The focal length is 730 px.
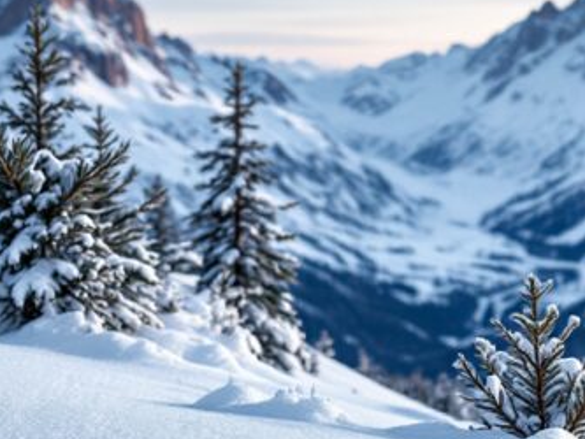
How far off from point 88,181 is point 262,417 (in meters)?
7.01

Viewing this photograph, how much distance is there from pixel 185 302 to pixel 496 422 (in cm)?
1292

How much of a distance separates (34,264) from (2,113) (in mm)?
3775

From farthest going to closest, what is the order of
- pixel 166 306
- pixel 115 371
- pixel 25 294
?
pixel 166 306 → pixel 25 294 → pixel 115 371

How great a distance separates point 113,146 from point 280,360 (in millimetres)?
10690

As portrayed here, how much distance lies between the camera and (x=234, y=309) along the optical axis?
2186 cm

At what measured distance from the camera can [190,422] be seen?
22.3 ft

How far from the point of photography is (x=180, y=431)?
6.43 metres

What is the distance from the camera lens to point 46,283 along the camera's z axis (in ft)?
40.1

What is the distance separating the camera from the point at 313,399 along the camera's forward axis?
8.44 meters

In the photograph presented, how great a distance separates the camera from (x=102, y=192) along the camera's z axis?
46.0 ft

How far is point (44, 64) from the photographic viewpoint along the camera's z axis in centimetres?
1496

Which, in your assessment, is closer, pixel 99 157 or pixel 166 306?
pixel 99 157

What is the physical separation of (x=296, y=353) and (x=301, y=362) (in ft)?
3.22

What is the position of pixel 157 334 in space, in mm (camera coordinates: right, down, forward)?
(-2416, 2140, 14140)

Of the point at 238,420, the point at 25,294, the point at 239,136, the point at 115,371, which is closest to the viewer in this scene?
the point at 238,420

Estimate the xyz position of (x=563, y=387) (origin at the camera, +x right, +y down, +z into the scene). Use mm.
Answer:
(3363, 2098, 8614)

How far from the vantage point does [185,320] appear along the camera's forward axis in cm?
1769

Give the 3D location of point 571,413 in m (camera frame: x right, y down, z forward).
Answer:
(3.36, 2.35, 8.32)

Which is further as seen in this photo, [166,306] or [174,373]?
[166,306]

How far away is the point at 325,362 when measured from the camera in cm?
3478

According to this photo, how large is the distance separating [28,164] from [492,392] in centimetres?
854
